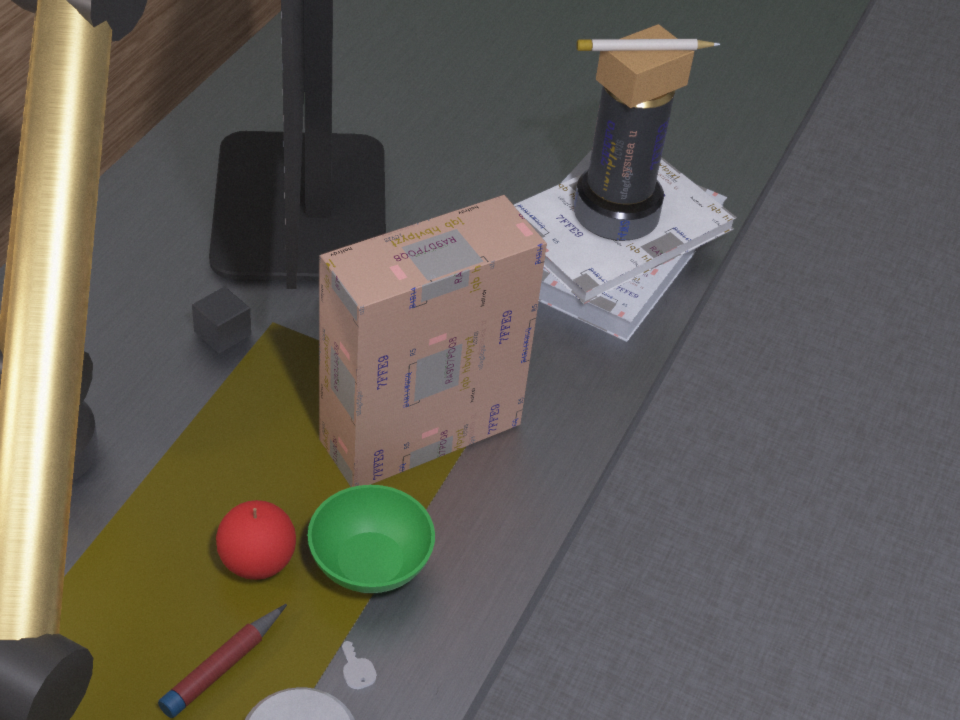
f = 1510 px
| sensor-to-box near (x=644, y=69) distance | 4.3 feet. |
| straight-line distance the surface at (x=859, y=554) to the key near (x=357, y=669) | 4.0 feet. |
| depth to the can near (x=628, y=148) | 4.6 feet. |
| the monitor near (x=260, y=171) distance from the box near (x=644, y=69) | 1.4 feet. |
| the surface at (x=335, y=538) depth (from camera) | 4.0 feet. |
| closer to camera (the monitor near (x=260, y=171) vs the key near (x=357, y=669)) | The key. |
